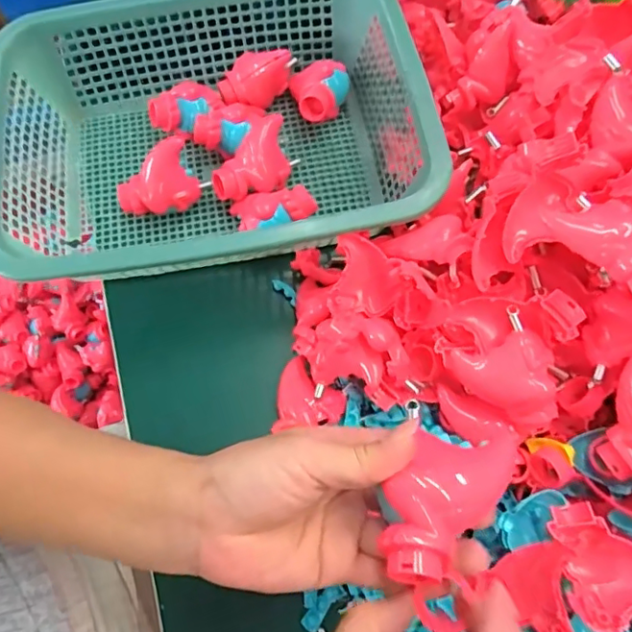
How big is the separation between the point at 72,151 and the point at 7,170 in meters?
0.104

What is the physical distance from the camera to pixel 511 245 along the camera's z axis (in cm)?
35.2

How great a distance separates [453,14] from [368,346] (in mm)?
392

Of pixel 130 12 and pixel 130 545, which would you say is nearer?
pixel 130 545

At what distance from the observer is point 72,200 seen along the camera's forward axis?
489 millimetres

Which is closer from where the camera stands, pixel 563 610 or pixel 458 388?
pixel 563 610

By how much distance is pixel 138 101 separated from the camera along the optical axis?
1.746ft

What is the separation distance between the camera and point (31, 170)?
44.8cm

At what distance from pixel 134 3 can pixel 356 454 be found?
0.440m

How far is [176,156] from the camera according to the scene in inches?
17.55

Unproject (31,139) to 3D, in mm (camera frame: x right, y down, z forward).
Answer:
(-247, -153, 457)

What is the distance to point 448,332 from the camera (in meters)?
0.394

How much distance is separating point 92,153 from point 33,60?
9.1 cm

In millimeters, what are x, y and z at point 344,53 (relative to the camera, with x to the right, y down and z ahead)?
(26, -250, 517)

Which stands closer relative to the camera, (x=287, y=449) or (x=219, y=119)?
(x=287, y=449)

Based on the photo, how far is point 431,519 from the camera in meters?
0.239

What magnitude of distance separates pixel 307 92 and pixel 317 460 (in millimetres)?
356

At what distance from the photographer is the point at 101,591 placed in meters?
0.386

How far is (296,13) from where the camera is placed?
1.622ft

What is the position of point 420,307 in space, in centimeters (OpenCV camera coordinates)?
(7.4, -0.6, 39.8)

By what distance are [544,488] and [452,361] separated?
99 mm

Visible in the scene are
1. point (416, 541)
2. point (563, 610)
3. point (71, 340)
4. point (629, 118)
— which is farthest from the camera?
point (71, 340)

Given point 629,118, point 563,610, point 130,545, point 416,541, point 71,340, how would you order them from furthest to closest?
point 71,340, point 629,118, point 563,610, point 130,545, point 416,541
